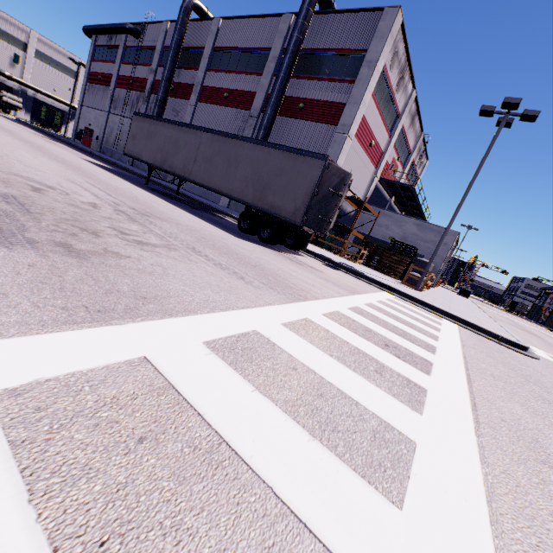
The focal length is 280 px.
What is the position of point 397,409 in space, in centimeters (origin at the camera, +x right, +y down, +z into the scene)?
(121, 133, 277)

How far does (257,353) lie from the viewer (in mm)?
2752

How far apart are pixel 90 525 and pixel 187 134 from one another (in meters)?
16.9

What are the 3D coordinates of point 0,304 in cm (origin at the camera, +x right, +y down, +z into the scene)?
(-202, 21, 202)

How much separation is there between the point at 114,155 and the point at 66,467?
4043 cm

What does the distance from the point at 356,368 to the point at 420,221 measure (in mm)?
23163

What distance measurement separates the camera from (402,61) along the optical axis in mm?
19922

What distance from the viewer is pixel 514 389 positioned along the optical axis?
509cm

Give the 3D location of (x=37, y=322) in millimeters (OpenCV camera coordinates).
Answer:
(-1717, 332, 1987)

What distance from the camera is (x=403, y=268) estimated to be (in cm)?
2098

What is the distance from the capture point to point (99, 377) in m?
1.74

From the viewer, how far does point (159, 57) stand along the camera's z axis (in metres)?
28.9

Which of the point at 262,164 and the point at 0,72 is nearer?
the point at 262,164

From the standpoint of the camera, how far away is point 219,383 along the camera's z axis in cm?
212

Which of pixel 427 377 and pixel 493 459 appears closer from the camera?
pixel 493 459

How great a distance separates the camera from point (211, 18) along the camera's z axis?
24844mm

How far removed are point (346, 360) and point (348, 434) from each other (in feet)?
4.44

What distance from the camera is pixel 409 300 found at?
11734mm

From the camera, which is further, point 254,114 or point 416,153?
point 416,153

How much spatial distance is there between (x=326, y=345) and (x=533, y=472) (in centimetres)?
226

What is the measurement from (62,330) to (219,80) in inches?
1135

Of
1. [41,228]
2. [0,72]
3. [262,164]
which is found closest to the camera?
[41,228]

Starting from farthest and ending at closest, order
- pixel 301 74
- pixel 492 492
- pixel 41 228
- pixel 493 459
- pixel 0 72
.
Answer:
pixel 0 72 > pixel 301 74 > pixel 41 228 > pixel 493 459 > pixel 492 492
